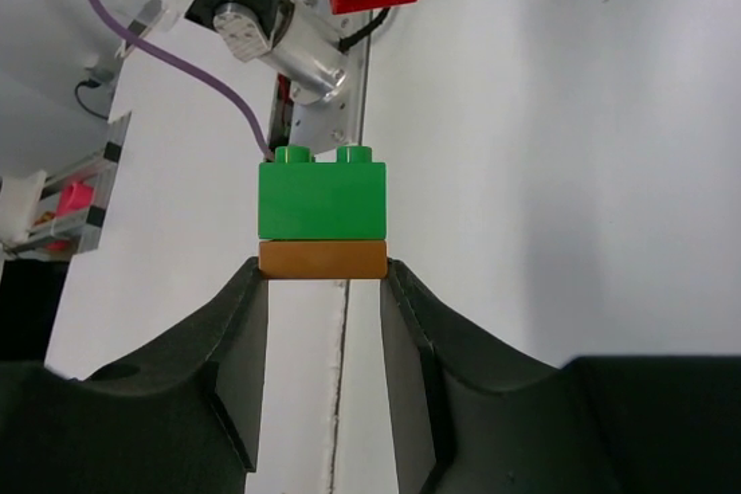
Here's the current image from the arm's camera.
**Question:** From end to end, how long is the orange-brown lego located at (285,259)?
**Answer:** 3.1 cm

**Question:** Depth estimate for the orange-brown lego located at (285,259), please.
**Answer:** 13.1 cm

